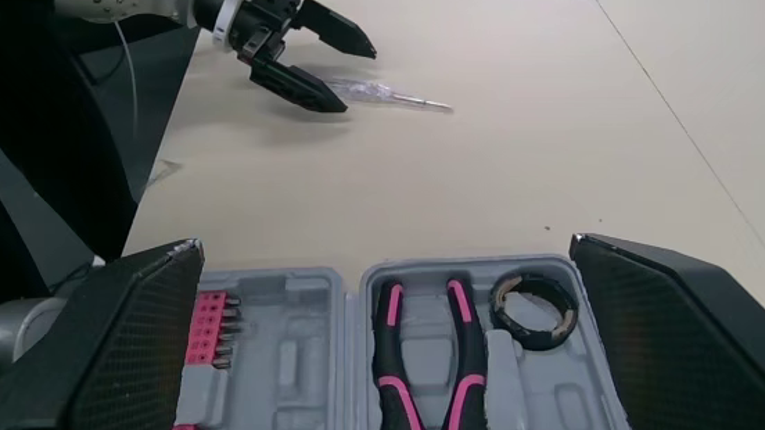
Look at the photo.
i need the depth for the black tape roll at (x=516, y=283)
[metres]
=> 0.301 m
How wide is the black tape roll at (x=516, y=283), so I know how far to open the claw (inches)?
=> 1.8 in
